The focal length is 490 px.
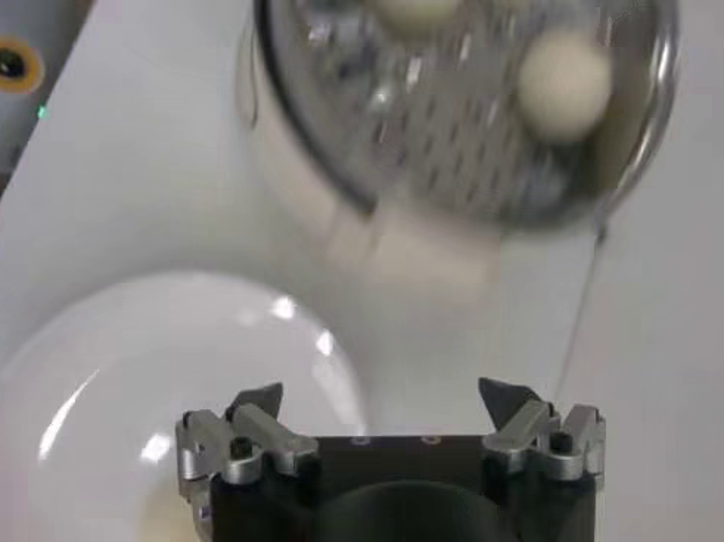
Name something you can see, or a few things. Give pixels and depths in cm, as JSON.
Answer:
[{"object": "steamer", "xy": [460, 102], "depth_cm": 36.4}, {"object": "plate", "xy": [108, 398], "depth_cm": 38.7}]

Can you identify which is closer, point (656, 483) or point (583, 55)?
point (583, 55)

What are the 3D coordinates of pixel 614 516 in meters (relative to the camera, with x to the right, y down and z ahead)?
(0.254, 0.248, 0.481)

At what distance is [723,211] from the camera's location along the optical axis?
543 mm

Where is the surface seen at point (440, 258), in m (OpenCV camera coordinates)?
(0.047, -0.007, 0.294)

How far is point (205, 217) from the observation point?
42.8cm

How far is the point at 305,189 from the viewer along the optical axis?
37.3cm

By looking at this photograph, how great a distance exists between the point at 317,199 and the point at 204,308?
0.137 meters

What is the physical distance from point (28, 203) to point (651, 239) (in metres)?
0.645

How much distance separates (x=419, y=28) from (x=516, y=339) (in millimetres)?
355

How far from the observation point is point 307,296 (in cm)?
46.3

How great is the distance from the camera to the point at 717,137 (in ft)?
1.806

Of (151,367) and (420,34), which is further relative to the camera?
(151,367)

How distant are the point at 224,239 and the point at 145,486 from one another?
21.9 cm

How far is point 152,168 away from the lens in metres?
0.412

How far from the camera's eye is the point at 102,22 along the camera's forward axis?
15.71 inches

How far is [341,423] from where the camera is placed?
45.1cm

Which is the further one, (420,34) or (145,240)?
(145,240)
